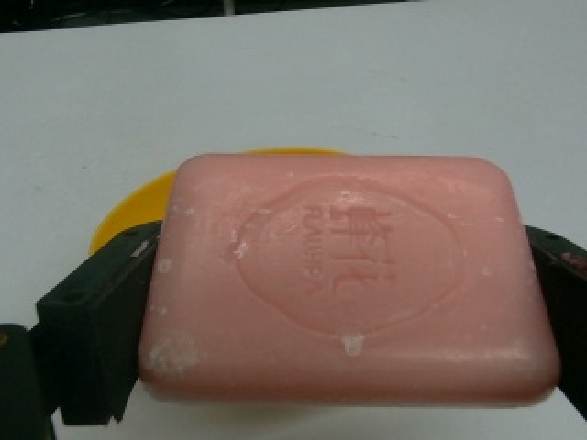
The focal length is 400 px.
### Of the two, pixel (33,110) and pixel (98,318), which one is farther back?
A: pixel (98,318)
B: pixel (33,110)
B

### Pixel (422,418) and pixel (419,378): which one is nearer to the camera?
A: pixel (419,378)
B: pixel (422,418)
A

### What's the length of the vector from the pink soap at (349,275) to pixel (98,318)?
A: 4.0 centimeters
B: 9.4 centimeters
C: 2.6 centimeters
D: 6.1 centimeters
A

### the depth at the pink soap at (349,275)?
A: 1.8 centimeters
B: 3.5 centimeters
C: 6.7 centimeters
C

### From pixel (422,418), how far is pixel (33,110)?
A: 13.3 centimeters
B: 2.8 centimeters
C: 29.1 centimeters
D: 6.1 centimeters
C

